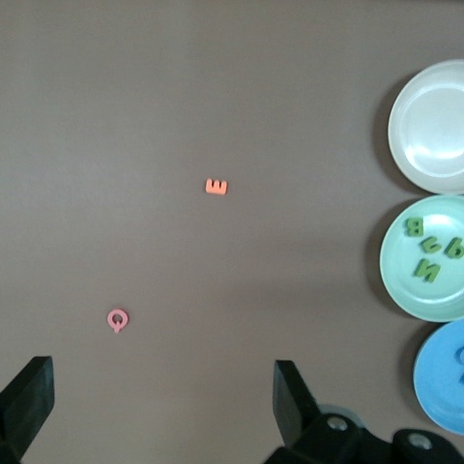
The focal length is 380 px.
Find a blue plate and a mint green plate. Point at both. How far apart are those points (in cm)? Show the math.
Blue plate: at (453, 364), depth ≈ 60.0 cm
Mint green plate: at (446, 287), depth ≈ 59.8 cm
Gap across the image ≈ 12.6 cm
Depth gap = 60.0 - 59.8 = 0.2 cm
Straight-line distance = sqrt(gap across the image^2 + depth gap^2) = sqrt(12.6^2 + 0.2^2) = 12.6 cm
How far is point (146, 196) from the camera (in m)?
0.606
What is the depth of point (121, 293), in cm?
61.9
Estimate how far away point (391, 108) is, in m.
0.586
